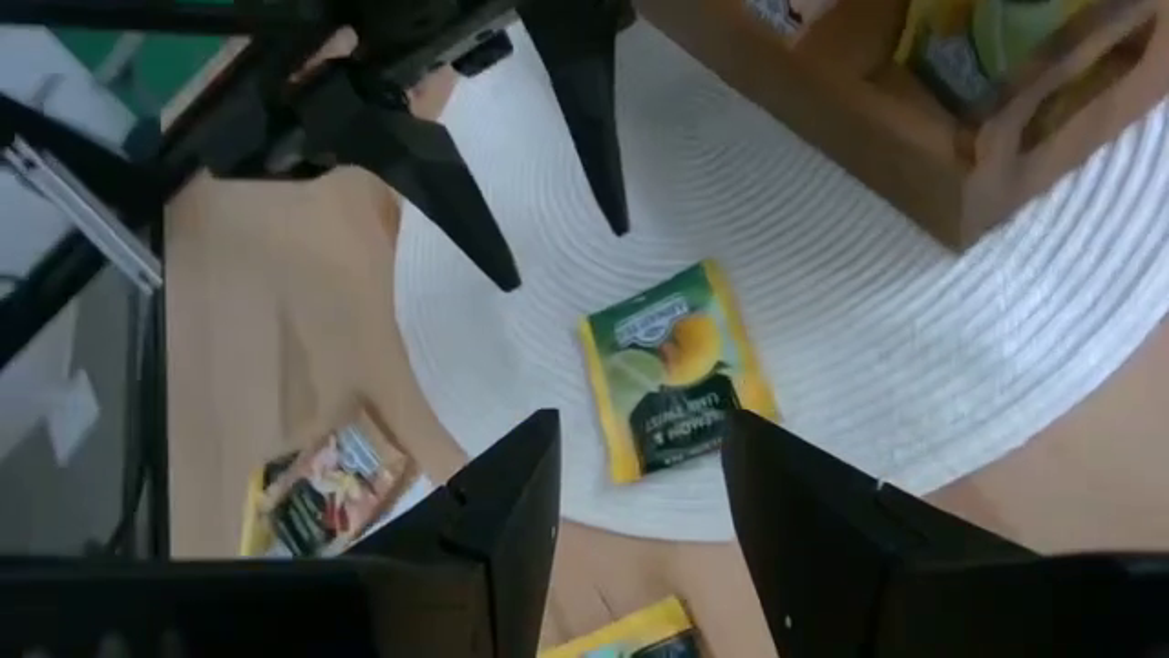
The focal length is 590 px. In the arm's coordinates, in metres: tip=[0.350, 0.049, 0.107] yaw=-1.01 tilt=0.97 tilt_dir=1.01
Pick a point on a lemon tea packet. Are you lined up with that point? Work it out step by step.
Lemon tea packet: at (676, 373)
Where the gripper would land if lowered straight down: (808, 518)
Gap right in the picture ≈ -0.040 m
Gap up in the picture ≈ 0.057 m
Picture right, in the arm's axes = (cos(yaw), sin(yaw)) = (cos(-1.01), sin(-1.01)) = (0.532, -0.847)
Picture up, in the arm's axes = (-sin(yaw), cos(yaw)) = (0.847, 0.532)
Move = gap right × picture right + gap up × picture up = -0.040 × (0.532, -0.847) + 0.057 × (0.847, 0.532) = (0.027, 0.064) m
New position = tip + move = (0.350, 0.049) + (0.027, 0.064) = (0.377, 0.113) m
Length of the move = √(0.027² + 0.064²) = 0.069 m
Lined up (within 0.02 m)? 0.069 ≥ 0.02, so no
